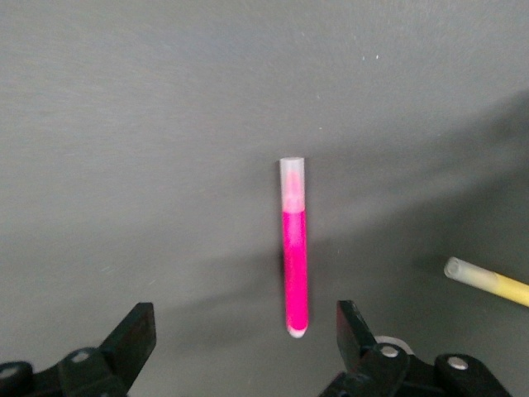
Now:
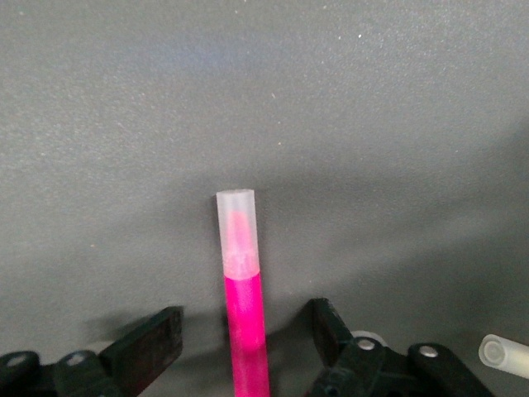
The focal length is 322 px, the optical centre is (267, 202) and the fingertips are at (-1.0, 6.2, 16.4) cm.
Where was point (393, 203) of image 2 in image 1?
[393, 168]
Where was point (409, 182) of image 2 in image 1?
[404, 155]
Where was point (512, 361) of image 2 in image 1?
[463, 274]
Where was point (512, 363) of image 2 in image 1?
[463, 275]
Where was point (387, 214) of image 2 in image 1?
[388, 176]
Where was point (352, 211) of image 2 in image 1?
[365, 173]
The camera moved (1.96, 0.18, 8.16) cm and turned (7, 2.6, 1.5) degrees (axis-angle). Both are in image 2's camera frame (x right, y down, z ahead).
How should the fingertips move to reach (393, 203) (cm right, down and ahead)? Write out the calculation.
In image 1: (393, 168)
Lens distortion: small
Corrected for the turn = (393, 168) rotated by (-7, -2.6, -1.5) degrees = (375, 205)
Disparity in x = 375 - 393 = -18 px
Pixels from centre = 375 - 267 = 108 px
Depth = (focal length * move right - pixels from centre * move ahead) / disparity = (322 * 1.96 - 108 * 8.16) / (-18) = (631.12 - 881.28) / (-18) = -250.16 / (-18) = 13.9 cm
Right of the camera = (x - centre x) * depth / focal length = (393 - 267) * 13.9 / 322 = 5.4 cm
Down from the camera = (y - centre y) * depth / focal length = (203 - 202) * 13.9 / 322 = 0.0 cm
From the fingertips = (right, down, depth) - fingertips = (5.4, 0.0, 13.9) - (-1.0, 6.2, 16.4) = (6.4, -6.2, -2.5) cm
Between the fingers? no
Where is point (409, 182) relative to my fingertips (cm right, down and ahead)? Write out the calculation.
In image 1: (404, 155)
Lens distortion: small
Corrected for the turn = (404, 155) rotated by (-7, -2.6, -1.5) degrees = (385, 192)
Disparity in x = 385 - 409 = -24 px
Pixels from centre = 385 - 267 = 118 px
Depth = (focal length * move right - pixels from centre * move ahead) / disparity = (322 * 1.96 - 118 * 8.16) / (-24) = (631.12 - 962.88) / (-24) = -331.76 / (-24) = 13.8 cm
Right of the camera = (x - centre x) * depth / focal length = (409 - 267) * 13.8 / 322 = 6.1 cm
Down from the camera = (y - centre y) * depth / focal length = (182 - 202) * 13.8 / 322 = -0.9 cm
From the fingertips = (right, down, depth) - fingertips = (6.1, -0.9, 13.8) - (-1.0, 6.2, 16.4) = (7.1, -7.1, -2.6) cm
Between the fingers? no
